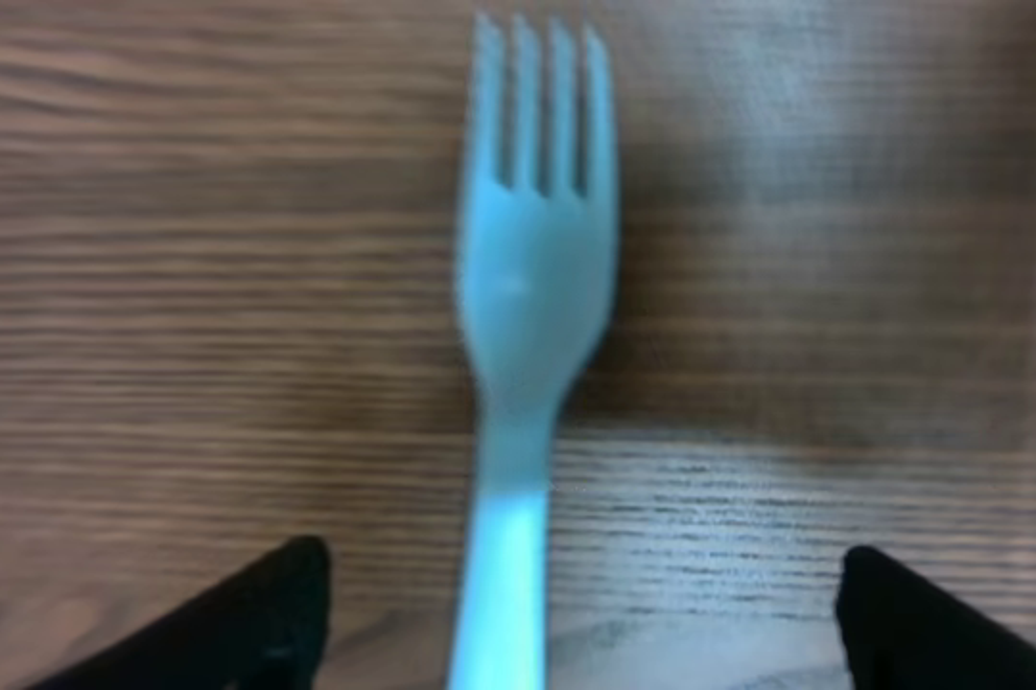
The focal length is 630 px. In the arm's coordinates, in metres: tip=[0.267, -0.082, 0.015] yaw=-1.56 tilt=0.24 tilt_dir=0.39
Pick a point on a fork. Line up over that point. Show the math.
Fork: pixel (538, 219)
Where the gripper would land: (596, 493)
Offset right in the image ~ -0.010 m
Offset up in the image ~ 0.052 m
Image right, in the arm's axes = (cos(yaw), sin(yaw)) = (cos(-1.56), sin(-1.56)) = (0.011, -1.000)
Image up, in the arm's axes = (-sin(yaw), cos(yaw)) = (1.000, 0.011)
Move = offset right * image right + offset up * image up = -0.010 * (0.011, -1.000) + 0.052 * (1.000, 0.011) = (0.052, 0.011) m
Goal = tip + move = (0.267, -0.082) + (0.052, 0.011) = (0.319, -0.071) m
Length of the move = sqrt(0.052**2 + 0.011**2) = 0.053 m
Lined up to begin with (within 0.02 m)? 0.053 >= 0.02, so no
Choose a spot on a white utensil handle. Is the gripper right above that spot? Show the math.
White utensil handle: pixel (499, 631)
Where the gripper would land: (596, 493)
Offset right in the image ~ -0.018 m
Offset up in the image ~ -0.026 m
Image right, in the arm's axes = (cos(yaw), sin(yaw)) = (cos(-1.56), sin(-1.56)) = (0.011, -1.000)
Image up, in the arm's axes = (-sin(yaw), cos(yaw)) = (1.000, 0.011)
Move = offset right * image right + offset up * image up = -0.018 * (0.011, -1.000) + (-0.026) * (1.000, 0.011) = (-0.026, 0.018) m
Goal = tip + move = (0.267, -0.082) + (-0.026, 0.018) = (0.241, -0.064) m
Length of the move = sqrt((-0.026)**2 + 0.018**2) = 0.032 m
Lined up (within 0.02 m)? 0.032 >= 0.02, so no
